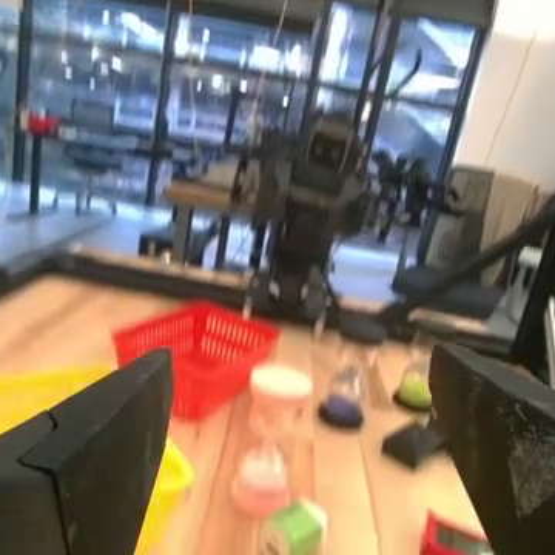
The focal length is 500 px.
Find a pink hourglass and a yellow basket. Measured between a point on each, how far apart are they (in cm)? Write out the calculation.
Pink hourglass: at (281, 386), depth: about 33.4 cm
Yellow basket: at (0, 400), depth: about 35.2 cm
Difference across the image: about 19.9 cm
Depth difference = 35.2 - 33.4 = 1.8 cm
Distance = sqrt(difference across the image^2 + depth difference^2) = sqrt(19.9^2 + 1.8^2) = 20.0 cm
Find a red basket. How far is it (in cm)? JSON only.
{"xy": [219, 344], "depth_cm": 57.5}
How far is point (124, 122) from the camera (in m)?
4.568
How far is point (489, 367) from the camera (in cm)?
9.1
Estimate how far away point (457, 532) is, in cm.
35.4
